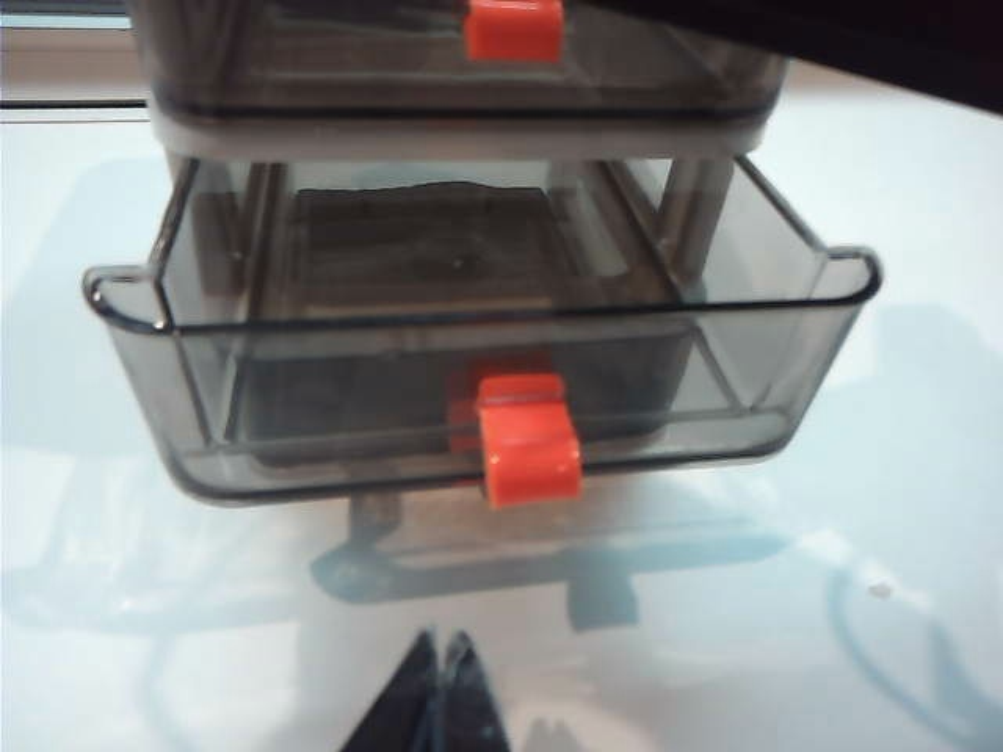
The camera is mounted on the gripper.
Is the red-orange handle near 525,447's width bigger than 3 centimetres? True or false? False.
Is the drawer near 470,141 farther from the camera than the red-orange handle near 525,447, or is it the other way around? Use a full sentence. In terms of distance to the camera, between the drawer near 470,141 and the red-orange handle near 525,447 the larger belongs to the drawer.
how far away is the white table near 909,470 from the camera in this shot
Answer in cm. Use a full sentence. The depth of the white table near 909,470 is 23.9 centimetres.
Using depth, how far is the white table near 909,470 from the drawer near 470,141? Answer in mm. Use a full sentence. The 3D distance between the white table near 909,470 and the drawer near 470,141 comes to 188 millimetres.
